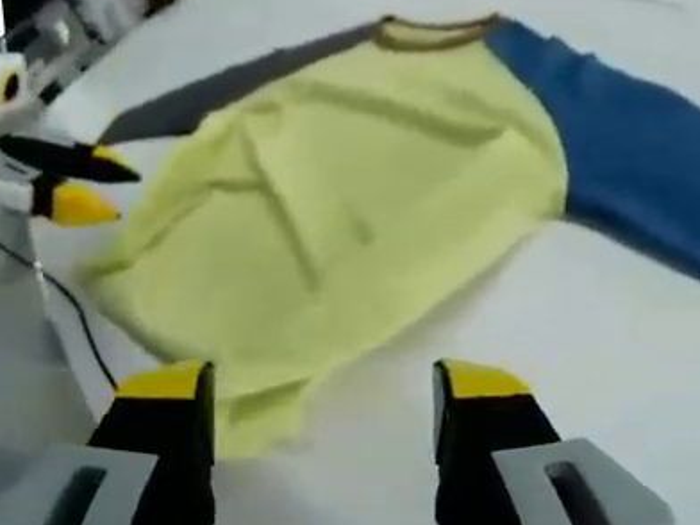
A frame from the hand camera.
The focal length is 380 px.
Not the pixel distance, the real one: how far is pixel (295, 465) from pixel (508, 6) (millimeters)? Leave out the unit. 422
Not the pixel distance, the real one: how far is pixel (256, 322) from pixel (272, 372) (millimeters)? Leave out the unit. 49
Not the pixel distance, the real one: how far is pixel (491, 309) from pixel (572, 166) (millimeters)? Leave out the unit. 92
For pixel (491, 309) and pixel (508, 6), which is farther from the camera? pixel (508, 6)
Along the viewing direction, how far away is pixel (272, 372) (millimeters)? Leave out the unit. 153
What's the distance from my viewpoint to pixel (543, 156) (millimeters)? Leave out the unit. 182
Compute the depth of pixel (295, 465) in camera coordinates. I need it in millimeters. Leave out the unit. 154
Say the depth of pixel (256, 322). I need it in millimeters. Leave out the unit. 196
